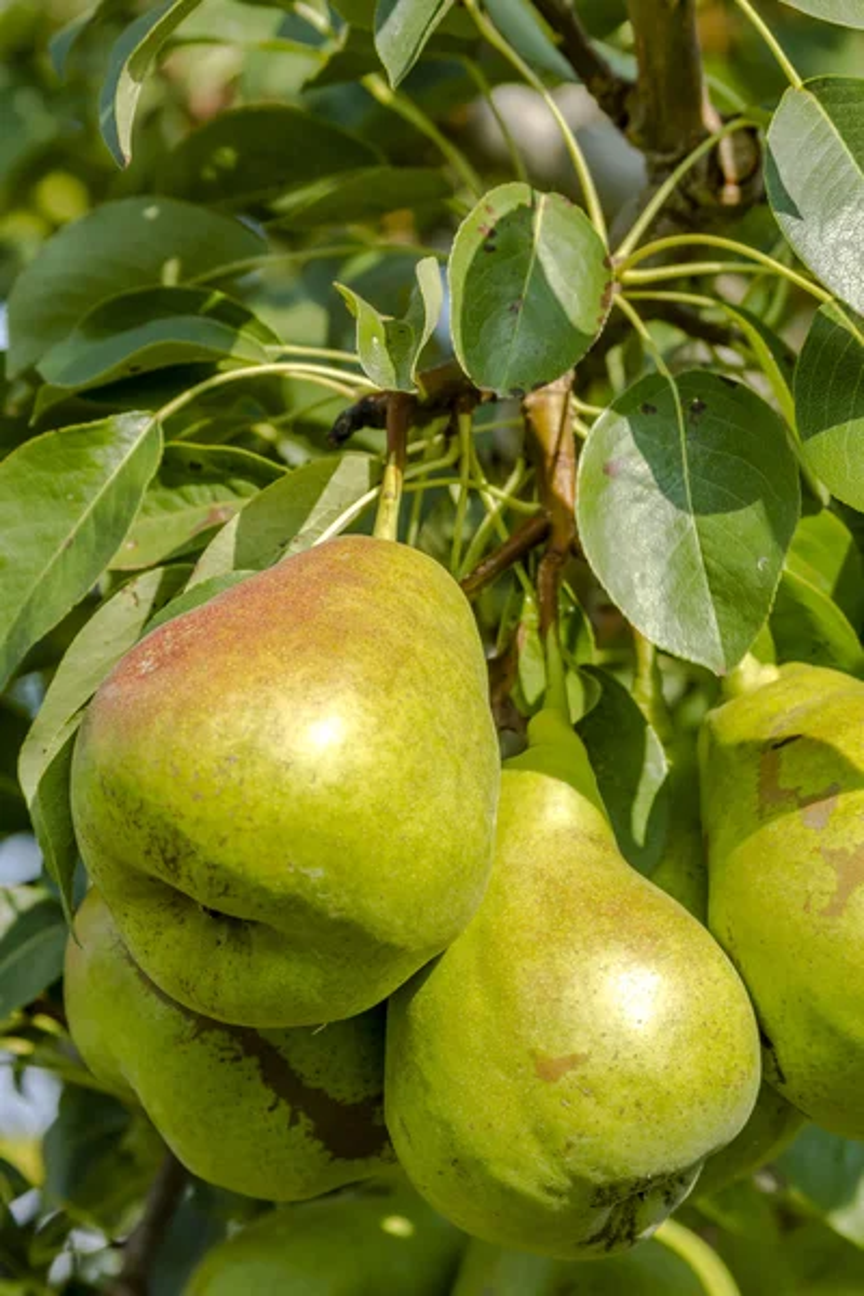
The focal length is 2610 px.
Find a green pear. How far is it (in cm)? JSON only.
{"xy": [567, 1033], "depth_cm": 44.9}
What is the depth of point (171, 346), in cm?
58.1
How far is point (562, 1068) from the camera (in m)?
0.448
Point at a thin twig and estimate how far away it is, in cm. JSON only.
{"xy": [506, 554], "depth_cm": 53.2}
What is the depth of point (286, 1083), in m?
0.496
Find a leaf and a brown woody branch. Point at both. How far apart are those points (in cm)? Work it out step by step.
Leaf: at (690, 513), depth ≈ 50.1 cm
Brown woody branch: at (554, 484), depth ≈ 54.2 cm
Gap in the image plane ≈ 2.5 cm
Depth gap = 54.2 - 50.1 = 4.1 cm
Distance = sqrt(gap in the image plane^2 + depth gap^2) = sqrt(2.5^2 + 4.1^2) = 4.8 cm
